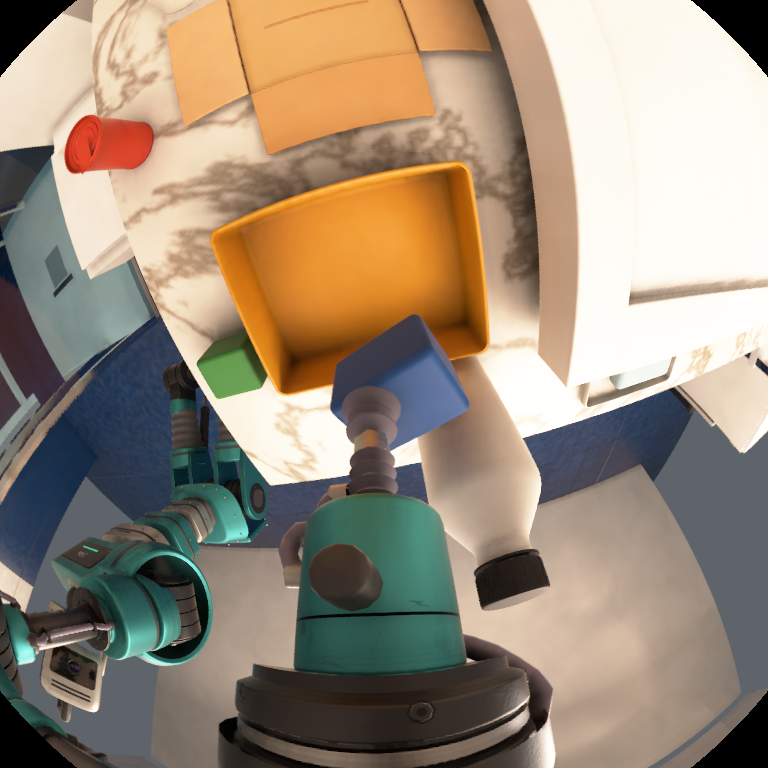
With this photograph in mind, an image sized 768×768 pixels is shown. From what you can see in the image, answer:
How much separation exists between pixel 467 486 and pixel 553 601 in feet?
7.593

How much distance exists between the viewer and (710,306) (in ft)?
0.474

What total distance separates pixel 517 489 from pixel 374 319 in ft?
0.536

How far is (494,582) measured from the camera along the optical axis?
0.108 m

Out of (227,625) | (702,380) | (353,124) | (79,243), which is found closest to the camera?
(353,124)

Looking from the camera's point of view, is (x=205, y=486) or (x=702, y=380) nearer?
(x=205, y=486)

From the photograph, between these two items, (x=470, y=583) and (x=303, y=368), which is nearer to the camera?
(x=303, y=368)

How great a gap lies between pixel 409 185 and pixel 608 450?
2480 millimetres

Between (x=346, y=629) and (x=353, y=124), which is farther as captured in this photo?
(x=353, y=124)

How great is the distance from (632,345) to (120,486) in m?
3.270

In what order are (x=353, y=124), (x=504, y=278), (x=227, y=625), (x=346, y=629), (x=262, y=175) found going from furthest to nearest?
1. (x=227, y=625)
2. (x=504, y=278)
3. (x=262, y=175)
4. (x=353, y=124)
5. (x=346, y=629)

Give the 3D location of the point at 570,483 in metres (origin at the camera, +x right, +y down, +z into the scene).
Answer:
(1.536, 0.819, 2.012)

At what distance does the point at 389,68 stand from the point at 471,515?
279 mm

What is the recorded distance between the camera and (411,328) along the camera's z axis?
0.421ft

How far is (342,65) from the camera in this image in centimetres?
11.3

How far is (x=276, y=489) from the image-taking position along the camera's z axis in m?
1.786

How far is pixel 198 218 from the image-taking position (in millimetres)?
174

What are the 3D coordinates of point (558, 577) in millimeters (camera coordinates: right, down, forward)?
(1291, 1431, 1596)

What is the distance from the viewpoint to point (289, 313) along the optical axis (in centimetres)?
22.6

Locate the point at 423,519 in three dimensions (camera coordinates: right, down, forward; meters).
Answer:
(0.010, 0.033, 0.066)

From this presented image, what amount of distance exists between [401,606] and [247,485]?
71.1 centimetres

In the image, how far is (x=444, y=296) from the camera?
0.224 metres

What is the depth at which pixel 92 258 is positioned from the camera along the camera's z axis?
41.2cm
